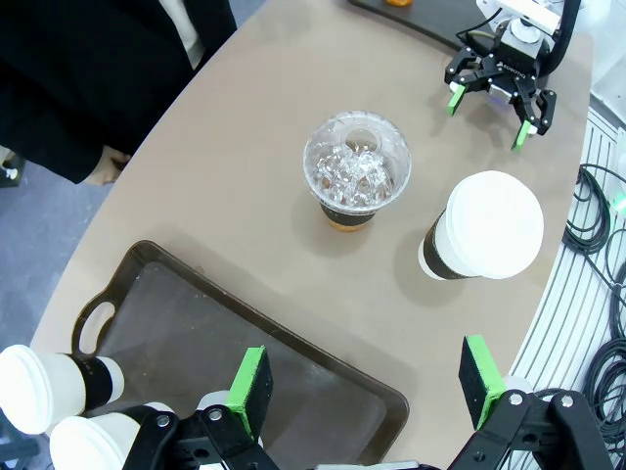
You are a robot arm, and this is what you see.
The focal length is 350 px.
For a 17 cm opening, is the dome cup near (357, 171) narrow enough? (Y/N) -> Y
